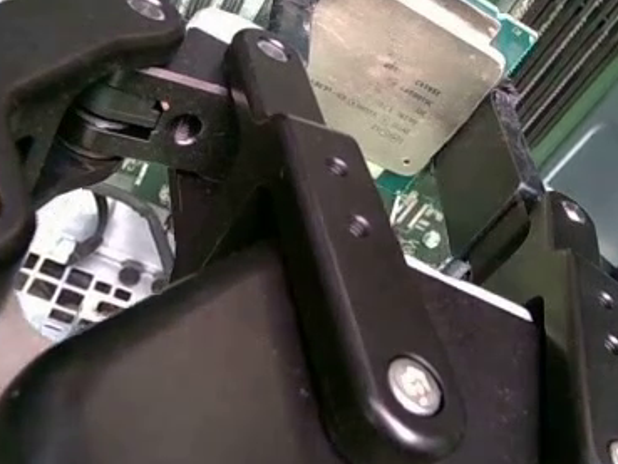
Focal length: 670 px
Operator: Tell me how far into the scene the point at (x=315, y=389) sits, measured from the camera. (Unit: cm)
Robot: Roughly 7 cm.
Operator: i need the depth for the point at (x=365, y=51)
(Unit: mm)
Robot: Roughly 141 mm.
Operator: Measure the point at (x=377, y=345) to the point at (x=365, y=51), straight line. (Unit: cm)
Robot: Roughly 9 cm.
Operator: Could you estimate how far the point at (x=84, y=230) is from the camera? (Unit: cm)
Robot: Roughly 32 cm.
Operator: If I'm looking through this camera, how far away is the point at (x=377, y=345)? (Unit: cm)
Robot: Roughly 7 cm.
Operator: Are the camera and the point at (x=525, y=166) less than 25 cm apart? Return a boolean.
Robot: True
